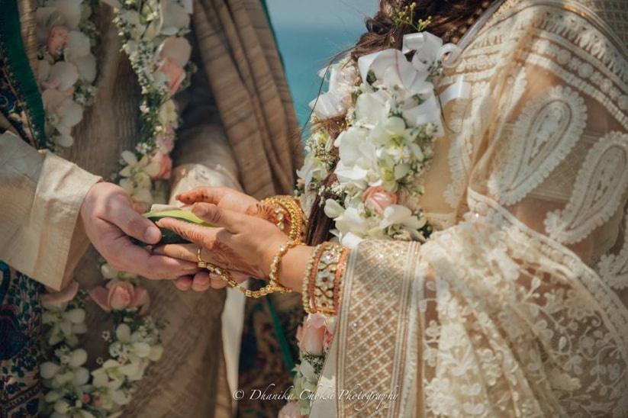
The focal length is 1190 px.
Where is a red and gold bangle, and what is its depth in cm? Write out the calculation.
Position in the image: (311, 278)
Edge pixels: (305, 311), (318, 244)
Span in the image = √((318 - 305)² + (311 - 244)²) = 68 px
Actual span ≈ 6.2 cm
Distance from the camera = focal length · actual span / span in the image = 1190 · 6.2 / 68 = 108.5 cm
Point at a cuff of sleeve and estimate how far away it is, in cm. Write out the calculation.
Position in the image: (57, 221)
Edge pixels: (48, 287), (65, 160)
Span in the image = √((65 - 48)² + (287 - 160)²) = 128 px
Actual span ≈ 14.1 cm
Distance from the camera = focal length · actual span / span in the image = 1190 · 14.1 / 128 = 131.1 cm
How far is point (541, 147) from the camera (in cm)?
98.5
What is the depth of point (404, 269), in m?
1.043
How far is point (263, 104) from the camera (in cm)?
152.2
